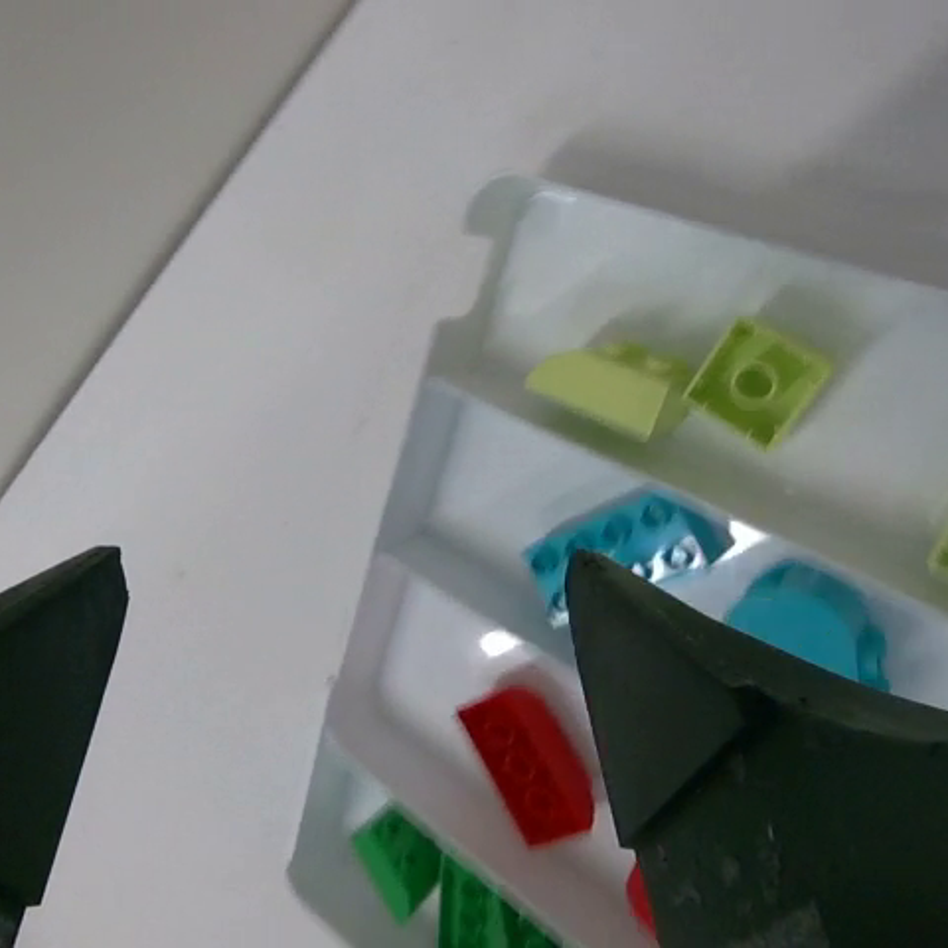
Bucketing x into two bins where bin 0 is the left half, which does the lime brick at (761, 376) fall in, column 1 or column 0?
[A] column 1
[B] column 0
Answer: A
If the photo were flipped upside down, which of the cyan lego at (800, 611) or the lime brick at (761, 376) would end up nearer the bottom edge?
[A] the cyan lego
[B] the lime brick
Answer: B
